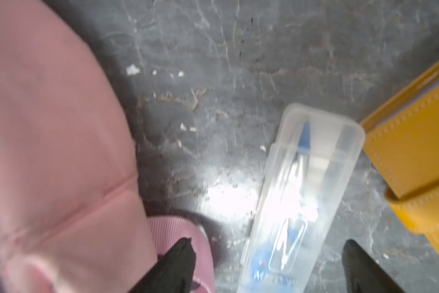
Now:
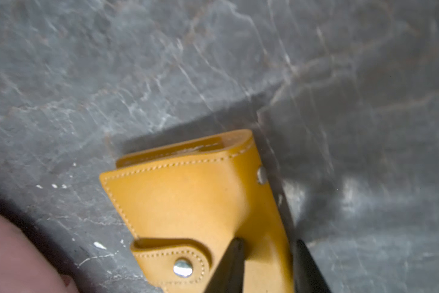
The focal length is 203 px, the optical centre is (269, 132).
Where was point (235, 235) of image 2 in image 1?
moved
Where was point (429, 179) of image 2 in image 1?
out of view
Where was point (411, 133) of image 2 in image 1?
out of view
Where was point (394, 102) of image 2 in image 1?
out of view
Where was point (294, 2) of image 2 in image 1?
out of view
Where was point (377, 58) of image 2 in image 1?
out of view
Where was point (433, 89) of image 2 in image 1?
out of view
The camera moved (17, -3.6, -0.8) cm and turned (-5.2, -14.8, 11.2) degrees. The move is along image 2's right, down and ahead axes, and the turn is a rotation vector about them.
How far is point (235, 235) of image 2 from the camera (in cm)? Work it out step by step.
Match in image 1: it moved, so can't triangulate
Estimated depth ≈ 8.5 cm
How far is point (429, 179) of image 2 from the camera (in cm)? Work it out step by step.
Match in image 1: out of view, so can't triangulate
Estimated depth ≈ 7.6 cm
